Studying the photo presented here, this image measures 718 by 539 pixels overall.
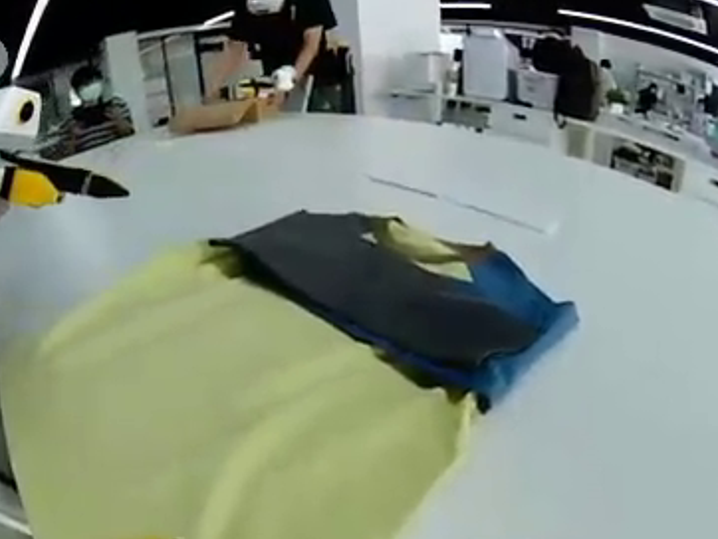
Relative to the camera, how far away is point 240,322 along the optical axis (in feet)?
1.046

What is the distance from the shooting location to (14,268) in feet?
1.520

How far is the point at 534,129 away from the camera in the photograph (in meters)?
2.234

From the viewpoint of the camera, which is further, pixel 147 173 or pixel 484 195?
pixel 147 173

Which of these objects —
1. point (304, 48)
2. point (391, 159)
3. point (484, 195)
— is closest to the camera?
point (484, 195)

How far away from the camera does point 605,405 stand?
0.780ft

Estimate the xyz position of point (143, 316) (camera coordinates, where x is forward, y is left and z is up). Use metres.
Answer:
(0.330, 0.186, -0.036)

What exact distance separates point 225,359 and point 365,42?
316.5 cm

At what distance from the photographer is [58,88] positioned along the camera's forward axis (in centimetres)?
440.7

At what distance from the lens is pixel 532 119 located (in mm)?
2220

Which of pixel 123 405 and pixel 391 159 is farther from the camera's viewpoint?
pixel 391 159

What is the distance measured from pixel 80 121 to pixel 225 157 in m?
1.631

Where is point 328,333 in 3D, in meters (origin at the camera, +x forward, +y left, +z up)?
(0.303, 0.022, -0.047)

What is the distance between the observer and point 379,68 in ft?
9.913

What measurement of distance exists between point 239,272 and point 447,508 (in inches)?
11.35

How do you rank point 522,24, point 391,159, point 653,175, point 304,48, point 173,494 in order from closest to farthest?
1. point 173,494
2. point 391,159
3. point 304,48
4. point 653,175
5. point 522,24

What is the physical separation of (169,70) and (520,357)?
6.591m

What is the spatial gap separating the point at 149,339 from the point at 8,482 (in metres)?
0.159

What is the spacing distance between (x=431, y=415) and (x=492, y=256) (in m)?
0.217

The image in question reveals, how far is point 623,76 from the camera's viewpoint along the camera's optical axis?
4610 millimetres

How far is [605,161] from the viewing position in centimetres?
396.6

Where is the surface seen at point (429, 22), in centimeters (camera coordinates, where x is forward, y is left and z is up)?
(321.2, -65.9, 219.8)

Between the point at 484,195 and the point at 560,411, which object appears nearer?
the point at 560,411
